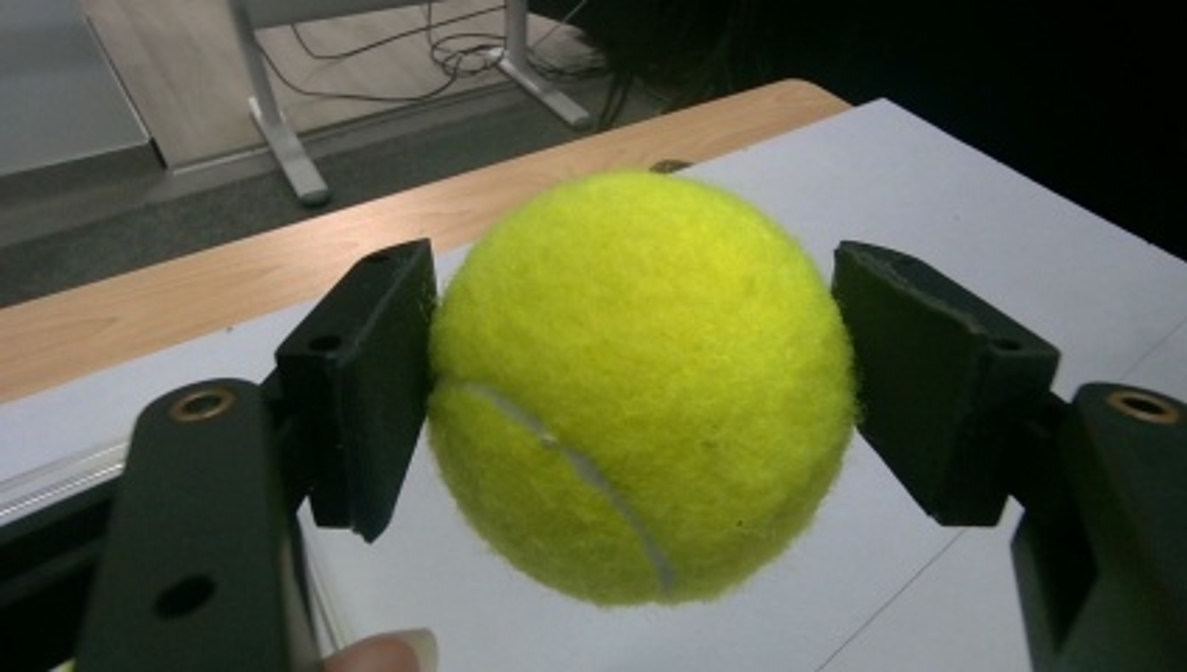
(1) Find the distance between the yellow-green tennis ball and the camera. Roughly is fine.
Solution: 3 in
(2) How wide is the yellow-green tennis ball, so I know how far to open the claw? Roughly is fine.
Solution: 3 in
